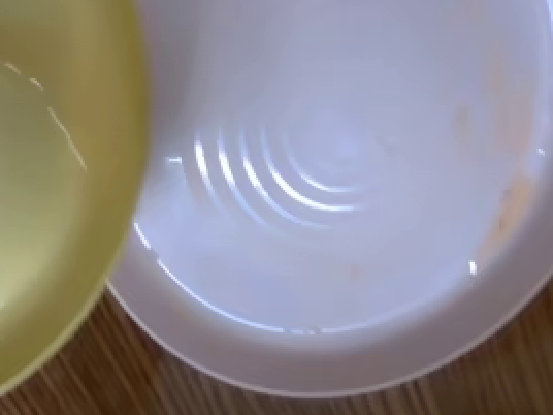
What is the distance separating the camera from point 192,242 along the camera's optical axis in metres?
0.220

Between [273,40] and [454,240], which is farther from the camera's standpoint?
[454,240]

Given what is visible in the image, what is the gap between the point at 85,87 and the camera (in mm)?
188

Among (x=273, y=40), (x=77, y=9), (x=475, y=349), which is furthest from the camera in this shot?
(x=475, y=349)

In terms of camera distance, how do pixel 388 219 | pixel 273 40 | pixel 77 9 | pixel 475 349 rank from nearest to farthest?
1. pixel 77 9
2. pixel 273 40
3. pixel 388 219
4. pixel 475 349

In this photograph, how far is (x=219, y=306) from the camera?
22.8cm

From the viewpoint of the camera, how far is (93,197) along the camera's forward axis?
0.194m

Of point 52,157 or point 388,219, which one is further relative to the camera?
point 388,219

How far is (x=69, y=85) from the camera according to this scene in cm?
18.8

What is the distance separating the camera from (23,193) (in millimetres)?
194

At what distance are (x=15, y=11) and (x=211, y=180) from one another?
0.246ft

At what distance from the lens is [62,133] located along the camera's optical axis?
191 mm

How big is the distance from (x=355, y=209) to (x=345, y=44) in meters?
0.056

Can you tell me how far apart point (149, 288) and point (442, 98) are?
0.118 metres

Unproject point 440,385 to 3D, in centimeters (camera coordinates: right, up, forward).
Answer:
(6.8, -7.5, 27.9)

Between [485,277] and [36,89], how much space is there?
173mm

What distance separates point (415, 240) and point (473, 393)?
8.5cm

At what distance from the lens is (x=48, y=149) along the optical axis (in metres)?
0.192

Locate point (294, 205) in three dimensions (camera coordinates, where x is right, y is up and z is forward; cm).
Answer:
(0.5, 0.0, 22.9)

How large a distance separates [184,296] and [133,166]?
52 millimetres

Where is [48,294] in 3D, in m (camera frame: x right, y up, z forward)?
(-0.069, -0.026, 0.196)

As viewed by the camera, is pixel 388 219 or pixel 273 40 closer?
pixel 273 40

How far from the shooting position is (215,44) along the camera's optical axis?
8.04 inches
